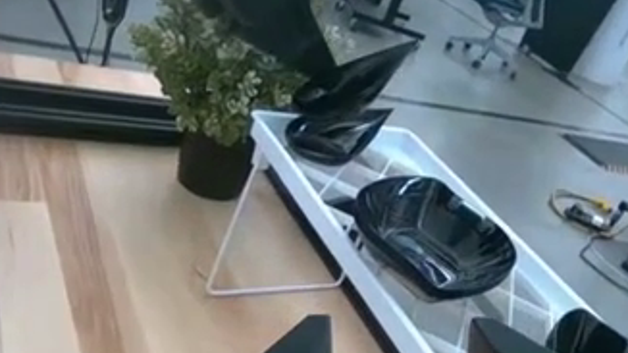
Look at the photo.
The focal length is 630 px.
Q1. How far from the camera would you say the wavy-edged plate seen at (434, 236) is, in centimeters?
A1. 34.1 cm

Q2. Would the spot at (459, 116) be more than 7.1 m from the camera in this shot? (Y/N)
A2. N

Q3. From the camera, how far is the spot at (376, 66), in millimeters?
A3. 417 mm

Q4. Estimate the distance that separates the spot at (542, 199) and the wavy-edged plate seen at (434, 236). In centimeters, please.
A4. 310.4 cm

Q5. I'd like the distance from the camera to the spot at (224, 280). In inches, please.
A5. 19.8 in

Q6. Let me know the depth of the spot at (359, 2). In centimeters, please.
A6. 493.9 cm

